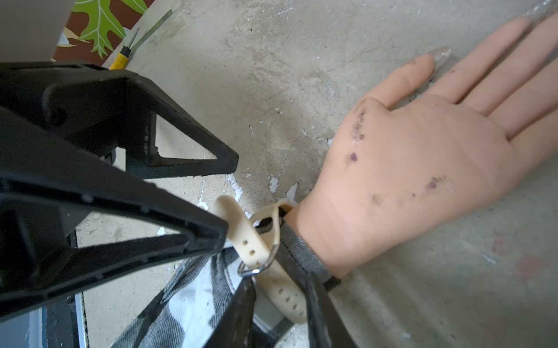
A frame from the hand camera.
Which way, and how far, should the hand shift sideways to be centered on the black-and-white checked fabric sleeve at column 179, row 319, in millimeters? Left 54mm
